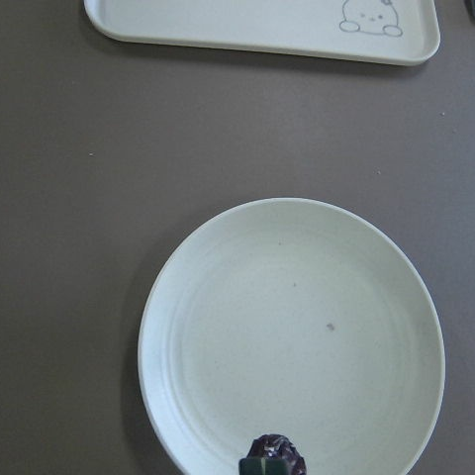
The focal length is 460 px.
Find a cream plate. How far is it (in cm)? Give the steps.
Location: (291, 324)
Opposite edges: (140, 336), (441, 336)
Apparent span = 441 - 140 = 301 px
True span ≈ 19.9 cm
Distance = focal length × true span / apparent span = 460 × 19.9 / 301 = 30.4 cm
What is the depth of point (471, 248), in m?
0.362
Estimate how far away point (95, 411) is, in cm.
28.7
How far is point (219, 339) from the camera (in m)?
0.307
